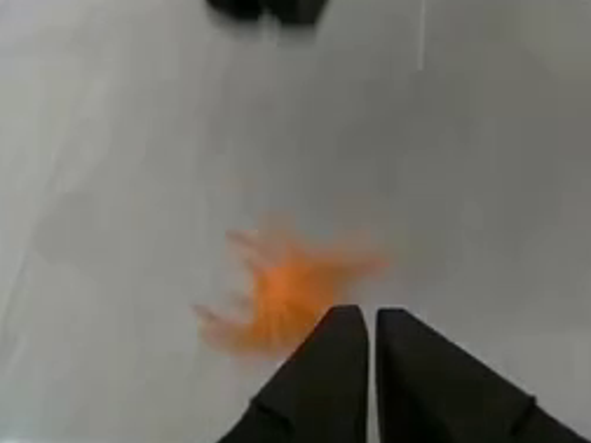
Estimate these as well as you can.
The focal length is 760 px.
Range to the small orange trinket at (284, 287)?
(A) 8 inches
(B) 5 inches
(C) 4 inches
B

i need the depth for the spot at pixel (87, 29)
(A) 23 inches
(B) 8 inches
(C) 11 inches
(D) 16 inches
B

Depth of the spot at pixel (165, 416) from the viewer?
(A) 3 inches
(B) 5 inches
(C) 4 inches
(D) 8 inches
B

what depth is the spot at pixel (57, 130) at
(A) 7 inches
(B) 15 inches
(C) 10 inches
A

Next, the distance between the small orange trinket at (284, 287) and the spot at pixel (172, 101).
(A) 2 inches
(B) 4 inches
A

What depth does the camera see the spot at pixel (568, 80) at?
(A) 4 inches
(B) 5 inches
B

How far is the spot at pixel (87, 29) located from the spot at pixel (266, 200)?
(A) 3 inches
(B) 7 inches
A

